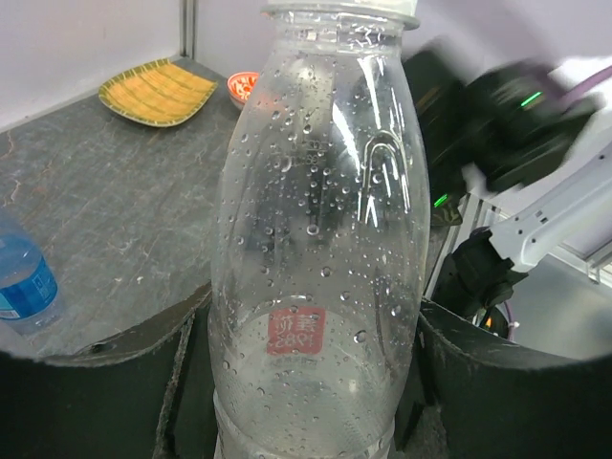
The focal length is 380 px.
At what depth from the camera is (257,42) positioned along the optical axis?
0.817 meters

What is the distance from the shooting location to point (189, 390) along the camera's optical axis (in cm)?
8.5

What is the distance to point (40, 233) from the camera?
49.8cm

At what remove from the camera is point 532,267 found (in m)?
0.471

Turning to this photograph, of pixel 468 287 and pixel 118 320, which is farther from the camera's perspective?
pixel 468 287

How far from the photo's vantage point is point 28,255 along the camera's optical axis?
0.345 metres

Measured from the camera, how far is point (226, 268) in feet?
0.272

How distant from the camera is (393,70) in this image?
2.97 inches

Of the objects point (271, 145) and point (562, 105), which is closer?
point (271, 145)

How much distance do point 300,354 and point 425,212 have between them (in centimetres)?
4.3

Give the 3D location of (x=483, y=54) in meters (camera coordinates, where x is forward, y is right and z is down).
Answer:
(0.642, 0.297, -0.304)

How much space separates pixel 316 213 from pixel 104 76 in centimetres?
84.2

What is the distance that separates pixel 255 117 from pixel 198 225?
521 mm

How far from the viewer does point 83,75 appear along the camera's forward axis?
0.702 metres

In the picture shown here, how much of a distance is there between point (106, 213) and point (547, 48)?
734 millimetres

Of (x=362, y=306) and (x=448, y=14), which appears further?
(x=448, y=14)

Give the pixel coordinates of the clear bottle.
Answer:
(316, 239)

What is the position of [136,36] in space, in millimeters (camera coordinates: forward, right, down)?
(766, -362, -401)
